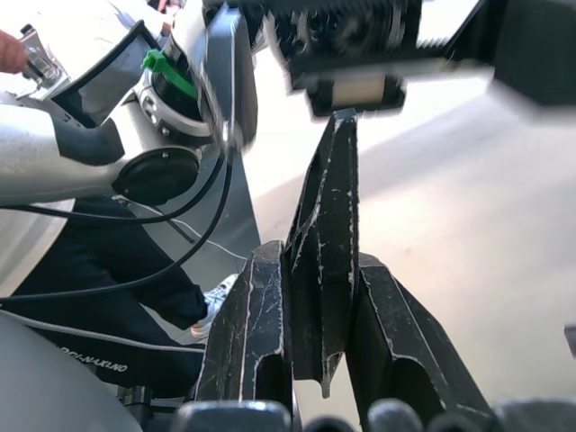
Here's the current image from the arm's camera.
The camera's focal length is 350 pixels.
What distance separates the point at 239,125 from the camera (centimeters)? 10.1
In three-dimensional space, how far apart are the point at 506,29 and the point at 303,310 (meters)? 0.098
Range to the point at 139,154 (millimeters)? 257
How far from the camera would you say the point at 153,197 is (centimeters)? 29.7
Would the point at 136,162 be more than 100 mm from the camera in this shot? yes
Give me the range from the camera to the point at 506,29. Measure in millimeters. 100
